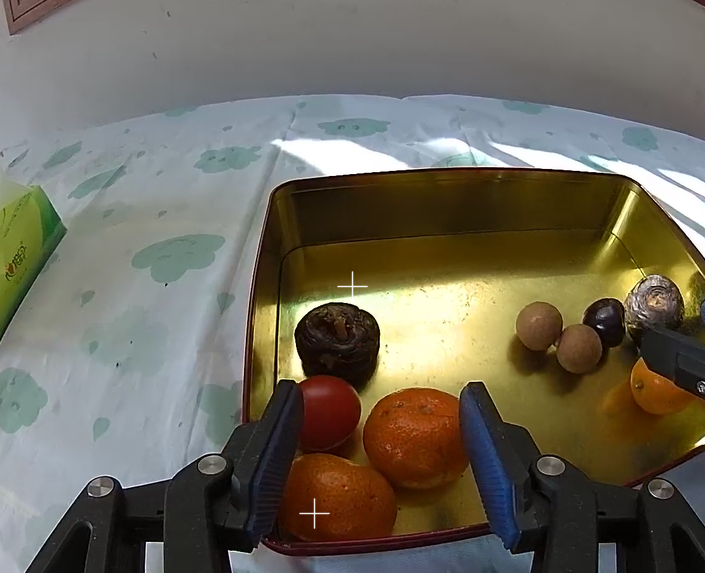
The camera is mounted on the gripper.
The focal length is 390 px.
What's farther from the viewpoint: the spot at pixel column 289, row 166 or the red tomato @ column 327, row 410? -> the spot at pixel column 289, row 166
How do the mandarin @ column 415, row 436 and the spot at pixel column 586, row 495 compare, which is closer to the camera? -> the spot at pixel column 586, row 495
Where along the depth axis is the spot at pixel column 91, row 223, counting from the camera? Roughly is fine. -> 281 mm
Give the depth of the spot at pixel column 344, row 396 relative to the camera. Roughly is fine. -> 143 mm
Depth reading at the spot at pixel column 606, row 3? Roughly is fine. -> 365 mm
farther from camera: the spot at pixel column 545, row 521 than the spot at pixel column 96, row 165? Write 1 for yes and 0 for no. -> 0
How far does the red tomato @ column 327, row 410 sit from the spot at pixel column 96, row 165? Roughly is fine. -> 401 mm
